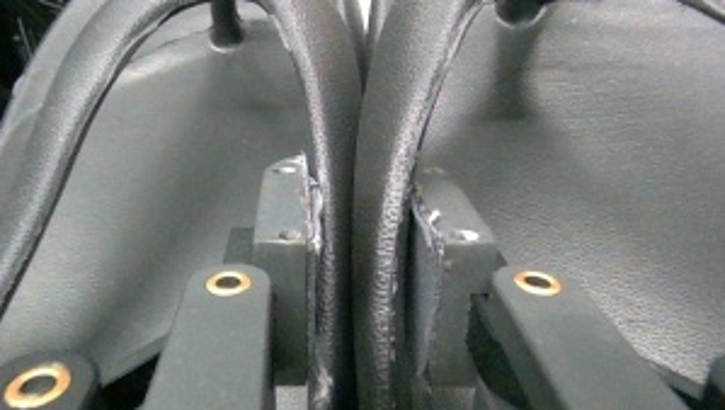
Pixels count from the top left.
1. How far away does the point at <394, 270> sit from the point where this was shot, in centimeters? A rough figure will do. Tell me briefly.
It's 9 cm away.
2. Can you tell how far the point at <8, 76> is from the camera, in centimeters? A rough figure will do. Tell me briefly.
About 118 cm from the camera.
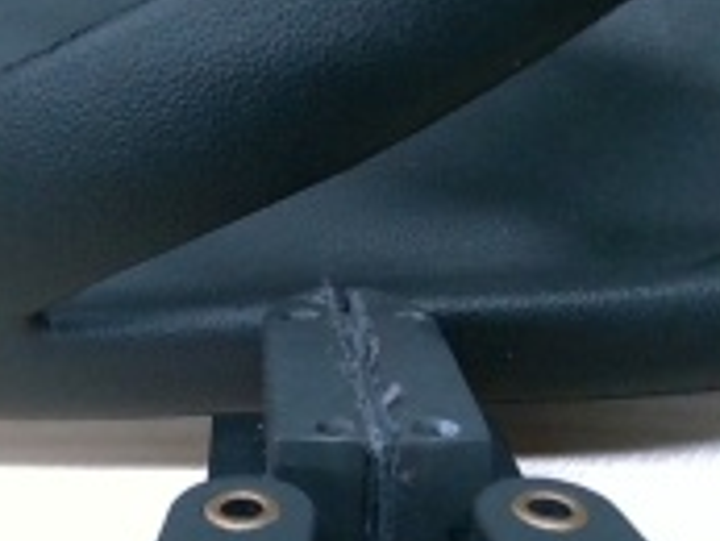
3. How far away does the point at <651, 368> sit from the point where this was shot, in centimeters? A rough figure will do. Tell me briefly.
It's 10 cm away.
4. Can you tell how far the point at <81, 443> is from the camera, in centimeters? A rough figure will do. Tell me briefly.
About 13 cm from the camera.
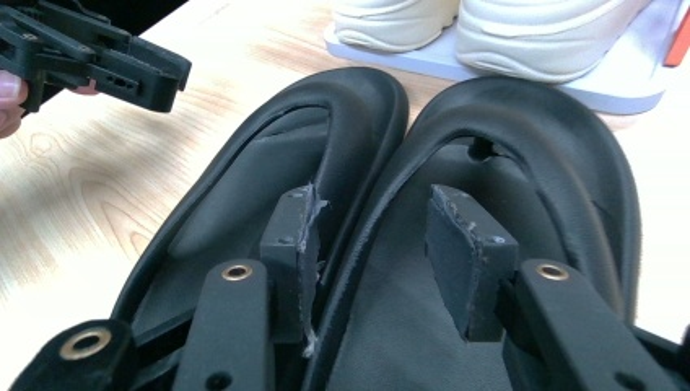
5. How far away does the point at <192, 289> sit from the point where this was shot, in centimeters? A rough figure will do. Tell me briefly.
It's 15 cm away.
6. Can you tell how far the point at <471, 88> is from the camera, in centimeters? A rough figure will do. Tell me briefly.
About 21 cm from the camera.
